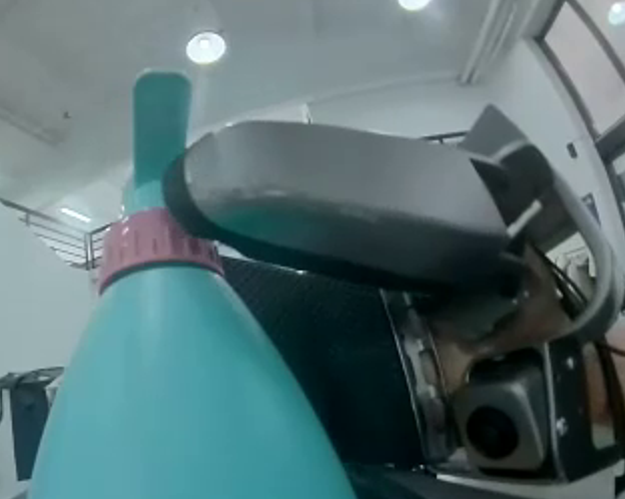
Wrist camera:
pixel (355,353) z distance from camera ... 9.7 cm.
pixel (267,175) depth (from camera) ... 5.8 cm.
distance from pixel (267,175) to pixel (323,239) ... 1.6 cm.
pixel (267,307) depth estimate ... 10.4 cm.
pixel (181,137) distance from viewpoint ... 8.5 cm.
